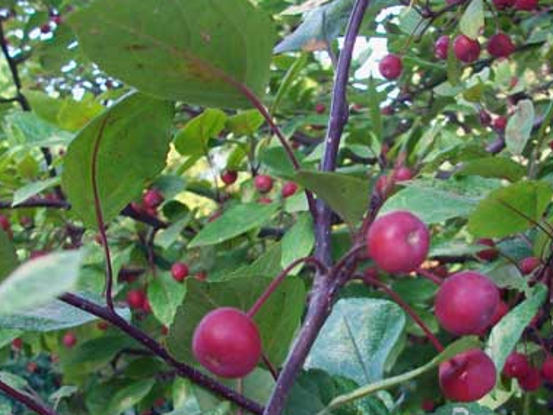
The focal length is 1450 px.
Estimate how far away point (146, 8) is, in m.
0.307
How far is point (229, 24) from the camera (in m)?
0.320
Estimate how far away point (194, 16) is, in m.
0.315
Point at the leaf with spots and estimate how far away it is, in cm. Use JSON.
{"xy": [180, 43], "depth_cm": 31.6}
